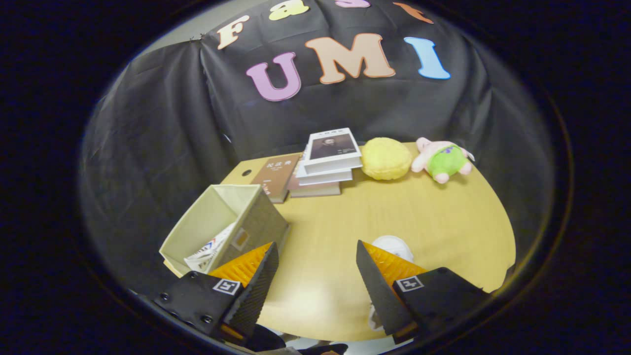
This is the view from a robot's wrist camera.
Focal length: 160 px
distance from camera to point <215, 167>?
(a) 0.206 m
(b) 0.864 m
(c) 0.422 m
b
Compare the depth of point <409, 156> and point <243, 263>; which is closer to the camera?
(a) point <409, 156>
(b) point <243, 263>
b
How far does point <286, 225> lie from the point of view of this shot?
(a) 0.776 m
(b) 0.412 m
b
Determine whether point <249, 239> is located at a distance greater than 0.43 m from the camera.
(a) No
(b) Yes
a
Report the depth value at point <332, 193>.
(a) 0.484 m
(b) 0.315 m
a
